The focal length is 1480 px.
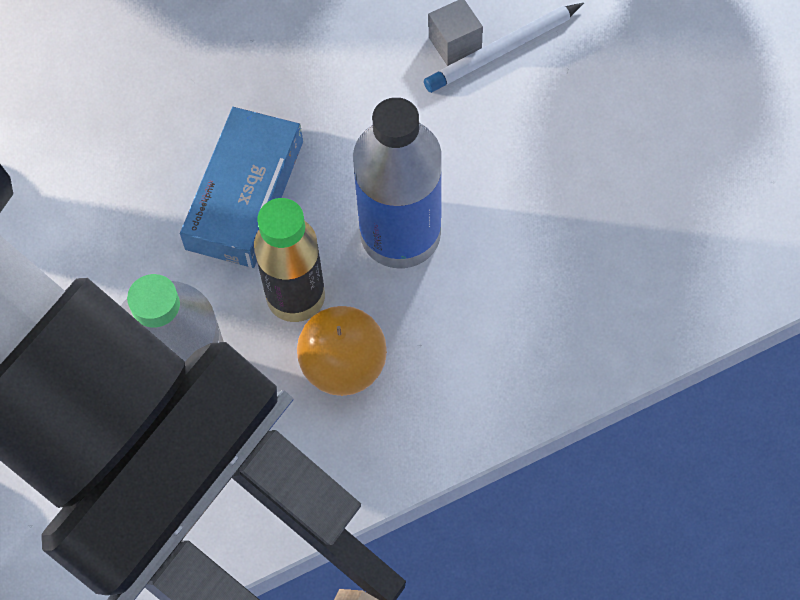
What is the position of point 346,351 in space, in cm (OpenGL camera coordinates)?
(-3.5, -3.4, -97.9)

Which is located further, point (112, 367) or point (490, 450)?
point (490, 450)

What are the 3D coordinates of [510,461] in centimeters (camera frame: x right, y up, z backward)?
(7.5, -11.0, -100.3)

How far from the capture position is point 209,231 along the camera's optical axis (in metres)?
1.051

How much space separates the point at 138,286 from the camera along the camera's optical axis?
89.7cm

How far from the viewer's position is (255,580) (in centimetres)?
97.0

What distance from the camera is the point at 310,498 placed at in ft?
1.910

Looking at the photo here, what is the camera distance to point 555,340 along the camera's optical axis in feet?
3.409

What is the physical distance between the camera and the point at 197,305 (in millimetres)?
927

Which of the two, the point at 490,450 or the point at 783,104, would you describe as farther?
the point at 783,104

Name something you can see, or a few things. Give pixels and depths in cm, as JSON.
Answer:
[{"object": "cube", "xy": [455, 31], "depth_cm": 111.7}, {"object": "bottle", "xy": [398, 186], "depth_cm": 96.5}]

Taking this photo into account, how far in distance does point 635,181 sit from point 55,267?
1.411 feet

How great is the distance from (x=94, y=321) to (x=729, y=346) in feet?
1.969

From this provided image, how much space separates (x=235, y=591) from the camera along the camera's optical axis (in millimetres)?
566

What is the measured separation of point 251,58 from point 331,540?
63.7 centimetres

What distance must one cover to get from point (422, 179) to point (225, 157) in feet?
0.595

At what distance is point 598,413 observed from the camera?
1015 mm

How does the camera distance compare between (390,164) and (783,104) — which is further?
(783,104)
